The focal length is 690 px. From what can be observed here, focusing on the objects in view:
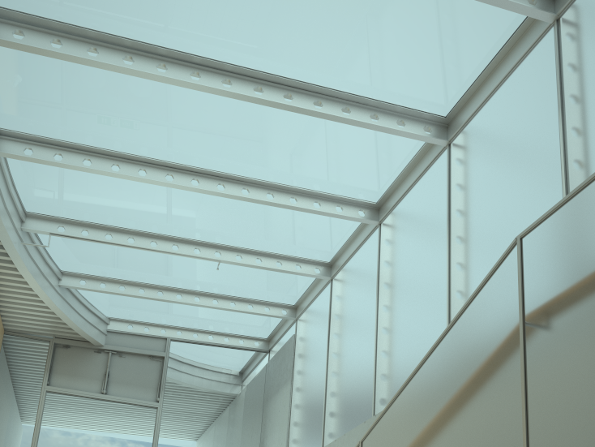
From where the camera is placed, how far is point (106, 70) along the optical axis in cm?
714

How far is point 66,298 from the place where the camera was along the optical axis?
11082 millimetres

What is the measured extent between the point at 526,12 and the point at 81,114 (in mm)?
4359

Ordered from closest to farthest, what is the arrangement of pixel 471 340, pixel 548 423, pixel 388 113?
pixel 548 423
pixel 471 340
pixel 388 113

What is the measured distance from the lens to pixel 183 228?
9.68 metres

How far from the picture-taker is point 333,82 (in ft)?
23.7

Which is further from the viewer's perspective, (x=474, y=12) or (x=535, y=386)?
(x=474, y=12)

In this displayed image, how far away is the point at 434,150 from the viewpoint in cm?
794

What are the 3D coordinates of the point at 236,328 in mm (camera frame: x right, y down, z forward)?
(-1150, 1925, 12909)

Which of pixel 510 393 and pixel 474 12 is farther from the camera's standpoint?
pixel 474 12

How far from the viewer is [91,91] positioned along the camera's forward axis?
24.2 ft

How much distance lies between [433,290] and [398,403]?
369 cm

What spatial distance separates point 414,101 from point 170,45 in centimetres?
240

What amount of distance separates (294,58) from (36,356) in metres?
7.60

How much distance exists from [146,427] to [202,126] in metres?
6.22

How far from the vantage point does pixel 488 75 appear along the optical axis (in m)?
7.11

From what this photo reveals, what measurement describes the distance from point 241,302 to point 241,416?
7.62 feet

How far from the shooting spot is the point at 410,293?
24.9 ft

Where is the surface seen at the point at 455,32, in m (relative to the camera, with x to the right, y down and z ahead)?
(1.38, -1.58, 6.69)

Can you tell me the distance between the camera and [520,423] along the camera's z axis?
8.07 ft

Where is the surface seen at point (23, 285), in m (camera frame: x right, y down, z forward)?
(-3.99, 0.90, 10.24)

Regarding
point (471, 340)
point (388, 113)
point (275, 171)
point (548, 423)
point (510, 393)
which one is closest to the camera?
point (548, 423)

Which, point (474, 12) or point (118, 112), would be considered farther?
point (118, 112)
